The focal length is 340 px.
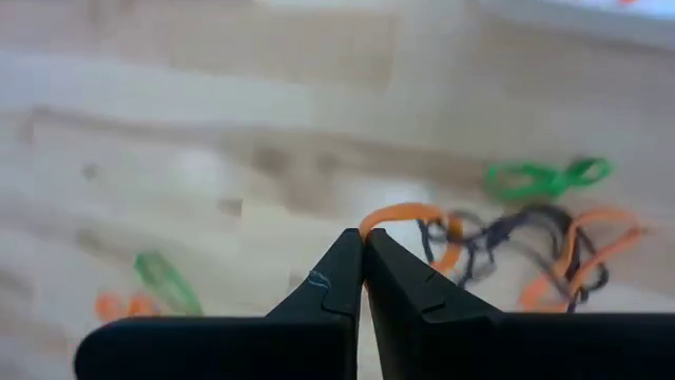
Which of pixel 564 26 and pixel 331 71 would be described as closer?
pixel 564 26

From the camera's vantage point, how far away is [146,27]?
0.821 feet

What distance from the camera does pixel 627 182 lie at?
0.175 m

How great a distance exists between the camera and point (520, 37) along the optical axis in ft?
0.583

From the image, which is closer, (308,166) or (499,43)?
(499,43)

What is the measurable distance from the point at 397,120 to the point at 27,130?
338mm

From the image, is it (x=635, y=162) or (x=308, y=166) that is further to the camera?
(x=308, y=166)

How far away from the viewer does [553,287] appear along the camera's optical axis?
196 mm

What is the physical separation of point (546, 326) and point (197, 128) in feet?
0.841

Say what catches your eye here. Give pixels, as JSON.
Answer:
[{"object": "orange rubber band", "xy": [406, 214]}]

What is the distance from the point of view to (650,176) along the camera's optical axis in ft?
0.564

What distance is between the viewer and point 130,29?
0.255 m

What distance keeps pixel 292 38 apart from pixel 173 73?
9.8cm

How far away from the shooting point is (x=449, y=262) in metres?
0.213

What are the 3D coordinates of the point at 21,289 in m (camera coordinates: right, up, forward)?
(-0.336, -0.109, 0.365)

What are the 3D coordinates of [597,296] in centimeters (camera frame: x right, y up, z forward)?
(14.6, -6.0, 19.0)

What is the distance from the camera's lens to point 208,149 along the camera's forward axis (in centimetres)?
25.3

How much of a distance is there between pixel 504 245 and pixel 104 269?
33.6cm
